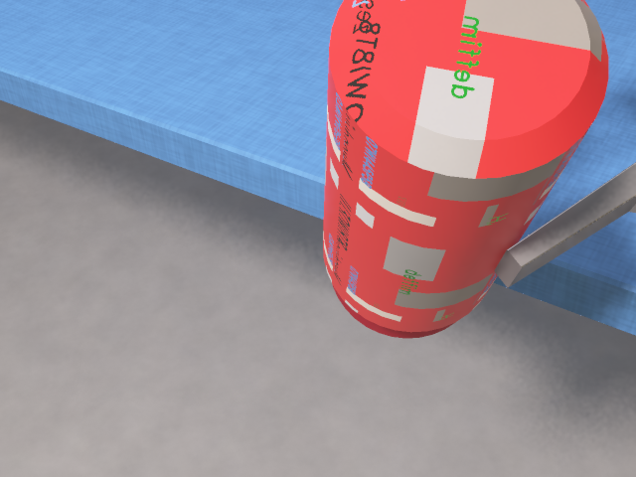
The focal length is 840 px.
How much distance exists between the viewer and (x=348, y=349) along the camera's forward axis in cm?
127.4

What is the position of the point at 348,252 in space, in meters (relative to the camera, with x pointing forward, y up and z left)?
(0.254, -0.004, -0.009)

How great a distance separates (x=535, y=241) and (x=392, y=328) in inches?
2.84

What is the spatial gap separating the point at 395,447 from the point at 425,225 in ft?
3.207

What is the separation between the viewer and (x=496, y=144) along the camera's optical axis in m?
0.176

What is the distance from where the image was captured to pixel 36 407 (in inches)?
47.57

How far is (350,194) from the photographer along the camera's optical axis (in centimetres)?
21.8

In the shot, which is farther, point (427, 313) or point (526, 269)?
point (427, 313)

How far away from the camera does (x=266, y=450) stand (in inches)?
44.89

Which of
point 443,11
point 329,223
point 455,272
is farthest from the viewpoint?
point 329,223

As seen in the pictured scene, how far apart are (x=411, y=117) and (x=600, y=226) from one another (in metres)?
0.102

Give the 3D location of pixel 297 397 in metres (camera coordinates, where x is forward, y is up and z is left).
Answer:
(1.206, -0.229, 0.029)

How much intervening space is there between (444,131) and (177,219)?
137.7 cm

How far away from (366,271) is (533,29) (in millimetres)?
94

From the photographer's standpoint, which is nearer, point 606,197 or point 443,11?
point 443,11

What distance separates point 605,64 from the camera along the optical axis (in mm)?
189

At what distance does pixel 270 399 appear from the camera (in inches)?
47.45

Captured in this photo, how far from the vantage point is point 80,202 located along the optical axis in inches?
61.89

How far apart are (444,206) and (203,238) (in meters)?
1.309

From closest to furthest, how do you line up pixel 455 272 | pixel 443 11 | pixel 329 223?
pixel 443 11 → pixel 455 272 → pixel 329 223

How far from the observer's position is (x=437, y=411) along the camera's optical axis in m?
1.180

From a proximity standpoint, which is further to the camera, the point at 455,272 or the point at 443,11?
the point at 455,272

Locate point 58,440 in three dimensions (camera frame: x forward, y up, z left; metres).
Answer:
(1.164, -0.280, 0.360)
